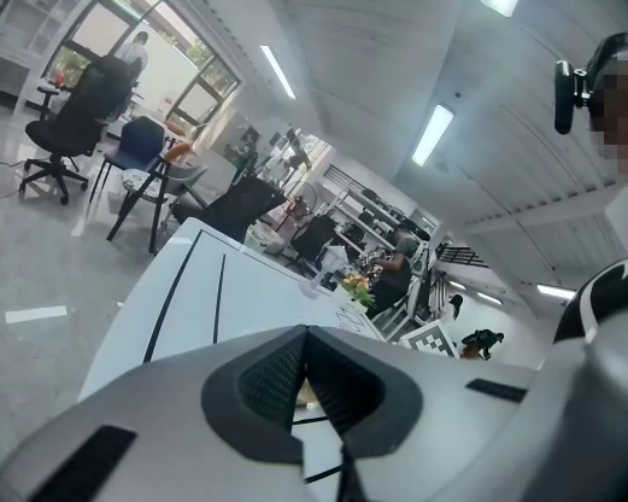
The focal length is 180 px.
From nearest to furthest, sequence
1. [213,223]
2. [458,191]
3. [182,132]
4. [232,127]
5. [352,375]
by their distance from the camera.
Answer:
1. [352,375]
2. [213,223]
3. [182,132]
4. [458,191]
5. [232,127]

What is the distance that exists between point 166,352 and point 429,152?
267.8 cm

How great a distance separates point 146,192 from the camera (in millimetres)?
925

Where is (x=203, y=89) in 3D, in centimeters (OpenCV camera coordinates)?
(-229.7, -337.3, 260.9)

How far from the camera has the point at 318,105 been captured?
9.496 feet

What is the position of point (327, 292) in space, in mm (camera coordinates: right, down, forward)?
(53, 164, 710)

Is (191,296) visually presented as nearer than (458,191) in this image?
Yes

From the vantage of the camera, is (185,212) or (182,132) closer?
(185,212)

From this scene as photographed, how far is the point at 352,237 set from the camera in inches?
131.49

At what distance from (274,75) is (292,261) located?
3725 mm

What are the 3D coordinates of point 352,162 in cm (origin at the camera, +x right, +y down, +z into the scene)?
(88.7, -198.3, 380.1)

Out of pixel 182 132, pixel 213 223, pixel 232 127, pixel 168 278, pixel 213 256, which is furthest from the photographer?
pixel 232 127

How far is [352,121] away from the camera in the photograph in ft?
9.16

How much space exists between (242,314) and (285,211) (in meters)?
3.81

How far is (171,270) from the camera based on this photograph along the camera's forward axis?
0.25 meters

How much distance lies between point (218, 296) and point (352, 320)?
0.51 m

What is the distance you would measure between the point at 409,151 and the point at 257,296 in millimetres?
3207

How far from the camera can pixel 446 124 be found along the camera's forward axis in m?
1.32

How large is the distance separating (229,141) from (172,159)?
2.15 m

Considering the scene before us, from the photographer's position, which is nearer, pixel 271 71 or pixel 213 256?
pixel 213 256

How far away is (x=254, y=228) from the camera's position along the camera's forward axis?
263.7 cm

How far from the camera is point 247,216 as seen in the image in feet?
3.91

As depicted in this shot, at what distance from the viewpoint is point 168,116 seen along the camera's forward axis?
243.5 cm
